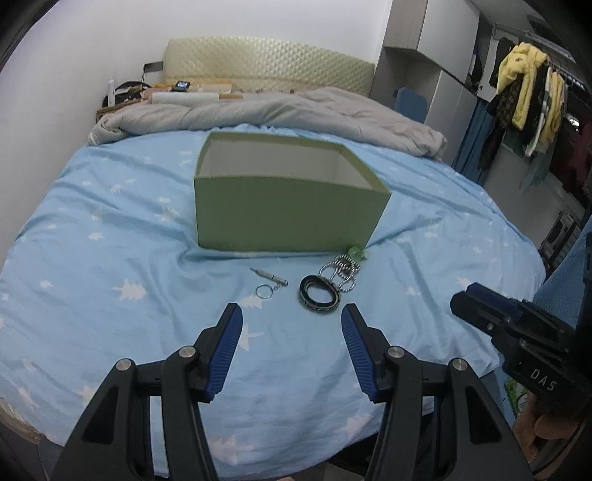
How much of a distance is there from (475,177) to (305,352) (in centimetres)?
262.5

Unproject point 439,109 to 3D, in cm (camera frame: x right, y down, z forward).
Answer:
(134.2, -125.9, 145.1)

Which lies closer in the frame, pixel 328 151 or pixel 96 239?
pixel 96 239

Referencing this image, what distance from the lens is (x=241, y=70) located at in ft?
4.348

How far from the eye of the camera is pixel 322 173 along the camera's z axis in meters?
0.426

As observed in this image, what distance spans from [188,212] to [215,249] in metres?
0.103

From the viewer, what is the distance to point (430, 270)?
0.330m

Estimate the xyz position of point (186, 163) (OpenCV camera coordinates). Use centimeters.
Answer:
(-23.6, -19.1, 45.3)

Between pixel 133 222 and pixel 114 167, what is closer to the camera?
pixel 133 222

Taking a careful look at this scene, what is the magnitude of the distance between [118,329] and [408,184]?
73.2cm

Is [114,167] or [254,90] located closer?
[114,167]

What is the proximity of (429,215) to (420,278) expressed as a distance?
0.234 meters

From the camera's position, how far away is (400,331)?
0.236 meters

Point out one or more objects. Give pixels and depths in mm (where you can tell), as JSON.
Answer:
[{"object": "bead chain", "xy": [344, 272]}, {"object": "open green box", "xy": [281, 218], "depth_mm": 268}, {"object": "small key ring", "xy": [266, 288]}, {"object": "blue bed sheet", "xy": [93, 207]}, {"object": "black patterned bangle", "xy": [319, 295]}]

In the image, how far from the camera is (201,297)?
0.770 feet

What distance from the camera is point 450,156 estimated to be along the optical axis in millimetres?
1877

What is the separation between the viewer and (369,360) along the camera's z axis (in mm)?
74

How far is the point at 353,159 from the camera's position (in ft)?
1.178
